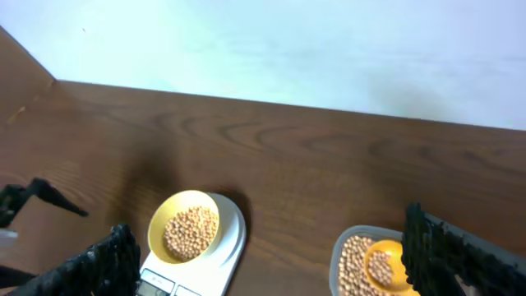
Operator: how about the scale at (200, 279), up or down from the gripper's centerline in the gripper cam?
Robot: Down.
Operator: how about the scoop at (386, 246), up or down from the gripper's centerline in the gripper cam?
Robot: Down.
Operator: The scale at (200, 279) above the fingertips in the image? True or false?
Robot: False.
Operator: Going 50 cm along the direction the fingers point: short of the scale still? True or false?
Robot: False.
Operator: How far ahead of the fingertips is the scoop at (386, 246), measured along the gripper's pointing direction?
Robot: 20.3 cm.
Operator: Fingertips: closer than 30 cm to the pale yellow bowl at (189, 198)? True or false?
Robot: False.
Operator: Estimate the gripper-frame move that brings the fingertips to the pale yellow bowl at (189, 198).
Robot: Left: 12.3 cm; down: 19.7 cm; forward: 30.2 cm.
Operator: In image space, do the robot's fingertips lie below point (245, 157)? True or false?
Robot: True.
